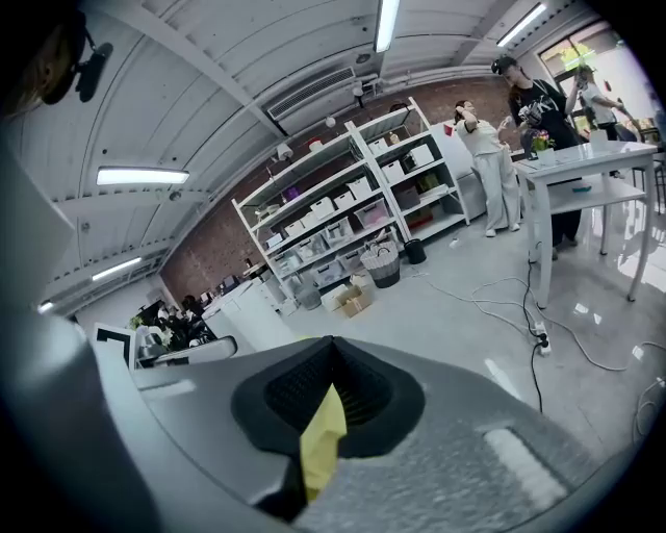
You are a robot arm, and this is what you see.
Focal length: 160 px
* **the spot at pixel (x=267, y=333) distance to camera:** 0.25 meters.
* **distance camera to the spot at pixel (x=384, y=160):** 2.07 meters.
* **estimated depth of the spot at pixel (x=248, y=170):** 2.37 meters.
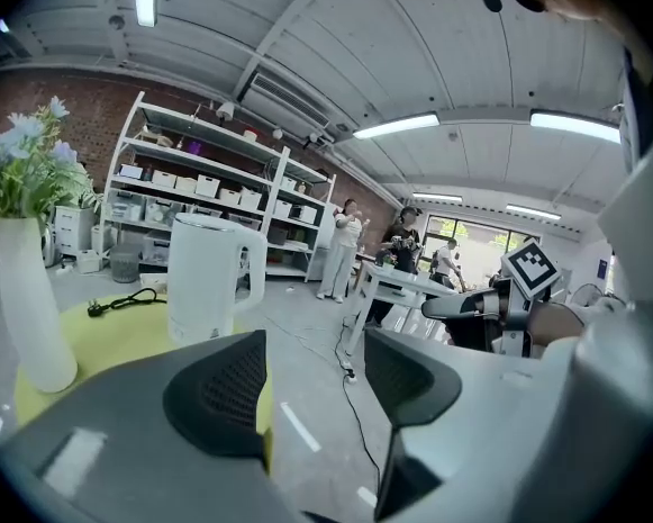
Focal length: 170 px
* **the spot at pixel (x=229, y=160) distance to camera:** 2.02 meters.
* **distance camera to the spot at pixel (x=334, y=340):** 1.53 meters.
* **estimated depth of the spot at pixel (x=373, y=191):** 4.40 meters.
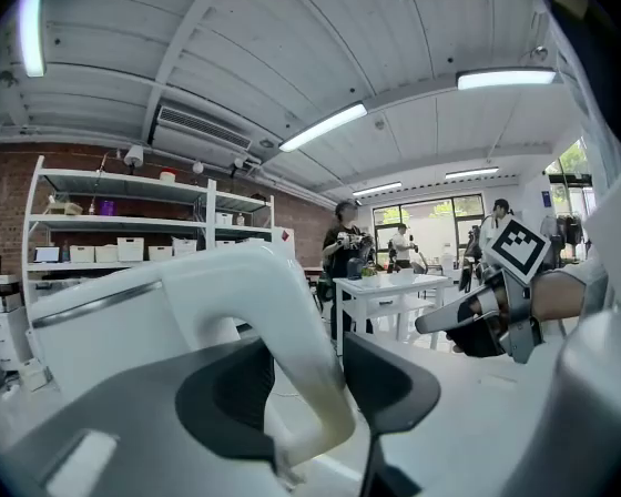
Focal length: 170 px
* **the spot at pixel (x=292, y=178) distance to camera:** 3.69 meters.
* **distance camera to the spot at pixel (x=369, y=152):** 2.78 meters.
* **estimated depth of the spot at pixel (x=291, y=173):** 3.49 meters.
